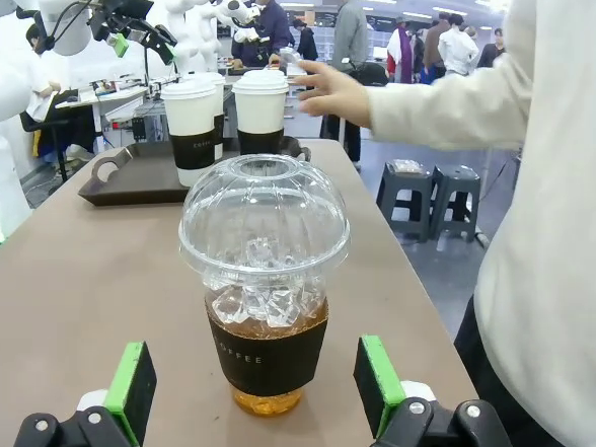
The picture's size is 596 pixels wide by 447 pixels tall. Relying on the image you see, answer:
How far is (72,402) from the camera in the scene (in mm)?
231

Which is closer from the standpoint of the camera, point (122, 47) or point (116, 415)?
point (116, 415)

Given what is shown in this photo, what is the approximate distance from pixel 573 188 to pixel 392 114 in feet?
0.884

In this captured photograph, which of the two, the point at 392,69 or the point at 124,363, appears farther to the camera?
the point at 392,69

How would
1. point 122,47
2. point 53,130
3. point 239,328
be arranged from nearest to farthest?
1. point 239,328
2. point 122,47
3. point 53,130

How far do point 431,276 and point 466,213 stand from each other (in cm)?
62.4

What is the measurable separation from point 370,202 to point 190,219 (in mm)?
422

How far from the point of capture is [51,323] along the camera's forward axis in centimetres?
30.7

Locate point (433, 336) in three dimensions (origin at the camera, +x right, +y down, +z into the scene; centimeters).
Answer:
(12.5, 10.3, 31.2)

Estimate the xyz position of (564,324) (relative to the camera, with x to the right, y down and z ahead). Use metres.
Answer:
(0.220, 0.082, 0.239)

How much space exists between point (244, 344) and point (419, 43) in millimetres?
5823

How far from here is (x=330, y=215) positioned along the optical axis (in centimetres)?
16.9

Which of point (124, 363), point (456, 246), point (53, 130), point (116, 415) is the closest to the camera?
point (116, 415)

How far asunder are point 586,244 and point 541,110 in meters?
0.131

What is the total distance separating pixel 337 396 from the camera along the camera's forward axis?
0.257 m

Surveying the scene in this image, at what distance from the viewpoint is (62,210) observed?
0.539 metres

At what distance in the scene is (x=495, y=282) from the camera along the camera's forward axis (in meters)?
0.352

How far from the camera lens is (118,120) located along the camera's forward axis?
241.4 centimetres

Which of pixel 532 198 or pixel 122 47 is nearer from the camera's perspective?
pixel 532 198

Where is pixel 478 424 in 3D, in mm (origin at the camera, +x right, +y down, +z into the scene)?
(47, 51, 76)

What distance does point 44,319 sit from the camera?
310 mm

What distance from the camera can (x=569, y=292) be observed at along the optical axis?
0.772 feet

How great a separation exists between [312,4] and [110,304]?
556.2 centimetres
